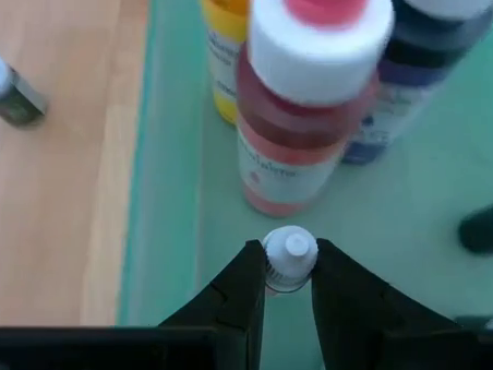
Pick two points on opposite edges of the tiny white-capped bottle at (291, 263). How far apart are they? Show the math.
True size ≈ 1.9 cm
Edges: (288, 225), (294, 290)
Apparent size = sqrt((294 - 288)^2 + (290 - 225)^2) = 65 px
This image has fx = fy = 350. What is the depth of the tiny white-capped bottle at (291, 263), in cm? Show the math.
Distance from the camera = focal length * true size / apparent size = 350 * 1.9 / 65 = 10.2 cm
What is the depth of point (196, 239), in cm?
14.8
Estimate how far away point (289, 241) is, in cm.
9.4
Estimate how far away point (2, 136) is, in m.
0.161
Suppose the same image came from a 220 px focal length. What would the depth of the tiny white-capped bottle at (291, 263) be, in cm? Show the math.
Distance from the camera = focal length * true size / apparent size = 220 * 1.9 / 65 = 6.4 cm
